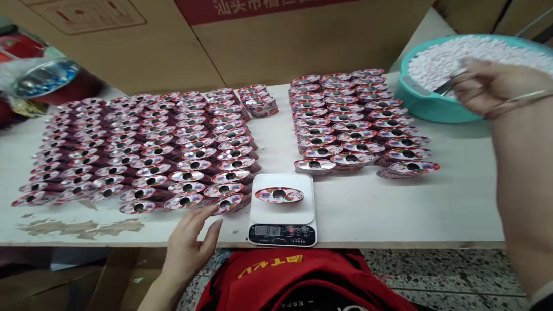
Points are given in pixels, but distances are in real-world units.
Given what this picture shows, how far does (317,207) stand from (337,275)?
214mm

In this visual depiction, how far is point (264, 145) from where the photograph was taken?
18.29 inches

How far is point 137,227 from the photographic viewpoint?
0.402m

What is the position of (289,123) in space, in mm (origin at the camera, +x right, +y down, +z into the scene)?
(41, -126, 488)

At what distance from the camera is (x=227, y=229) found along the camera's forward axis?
36.3 cm

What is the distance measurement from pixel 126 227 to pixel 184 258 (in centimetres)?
32.8

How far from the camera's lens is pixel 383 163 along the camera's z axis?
14.34 inches

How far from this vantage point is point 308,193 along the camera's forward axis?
0.339m

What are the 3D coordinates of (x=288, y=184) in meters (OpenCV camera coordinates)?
(0.029, 0.088, 0.354)

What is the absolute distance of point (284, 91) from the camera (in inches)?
22.47

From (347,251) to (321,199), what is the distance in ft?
0.639

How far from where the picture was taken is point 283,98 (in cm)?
55.3

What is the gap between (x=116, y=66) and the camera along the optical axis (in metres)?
1.711

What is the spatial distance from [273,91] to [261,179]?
16.80 inches

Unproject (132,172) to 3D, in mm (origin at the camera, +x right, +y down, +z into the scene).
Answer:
(-387, 61, 434)

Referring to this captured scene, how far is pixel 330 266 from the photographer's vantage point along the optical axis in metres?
0.154

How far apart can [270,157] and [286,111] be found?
0.682 feet

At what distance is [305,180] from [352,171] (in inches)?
4.96
